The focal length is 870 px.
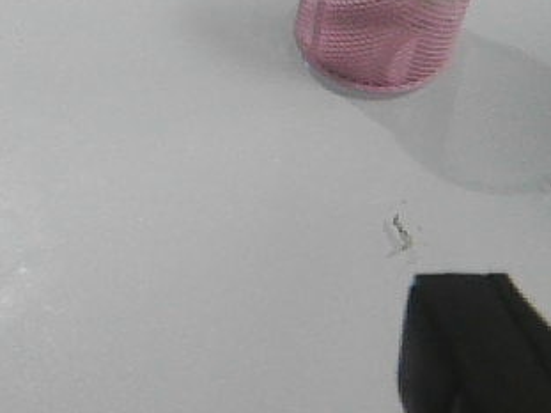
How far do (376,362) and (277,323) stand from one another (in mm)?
41

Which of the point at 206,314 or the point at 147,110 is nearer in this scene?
the point at 206,314

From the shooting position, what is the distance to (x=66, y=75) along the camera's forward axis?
41.8 cm

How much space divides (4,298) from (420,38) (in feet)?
0.70

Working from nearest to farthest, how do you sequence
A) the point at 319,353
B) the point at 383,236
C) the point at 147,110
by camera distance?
the point at 319,353, the point at 383,236, the point at 147,110

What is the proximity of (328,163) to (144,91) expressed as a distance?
3.78 inches

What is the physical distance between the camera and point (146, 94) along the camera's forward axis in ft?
1.36

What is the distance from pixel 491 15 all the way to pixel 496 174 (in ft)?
0.33

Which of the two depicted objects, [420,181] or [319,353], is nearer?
[319,353]

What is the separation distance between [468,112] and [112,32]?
18.0cm

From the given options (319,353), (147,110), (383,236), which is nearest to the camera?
(319,353)

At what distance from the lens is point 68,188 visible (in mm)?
384

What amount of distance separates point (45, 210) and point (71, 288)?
4.1cm

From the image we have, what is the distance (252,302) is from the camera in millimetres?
363

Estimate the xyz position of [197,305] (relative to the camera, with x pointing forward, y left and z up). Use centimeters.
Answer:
(36.0, 3.2, -4.1)

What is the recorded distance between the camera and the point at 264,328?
1.174 feet

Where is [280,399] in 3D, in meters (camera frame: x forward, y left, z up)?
(0.343, -0.001, -0.073)

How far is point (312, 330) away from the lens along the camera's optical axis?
359mm

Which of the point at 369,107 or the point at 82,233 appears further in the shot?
the point at 369,107

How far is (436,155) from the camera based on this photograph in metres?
0.41

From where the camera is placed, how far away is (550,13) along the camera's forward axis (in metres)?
0.46

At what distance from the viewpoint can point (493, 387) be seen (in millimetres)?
91

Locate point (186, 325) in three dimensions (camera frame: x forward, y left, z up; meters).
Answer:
(0.355, 0.036, -0.048)
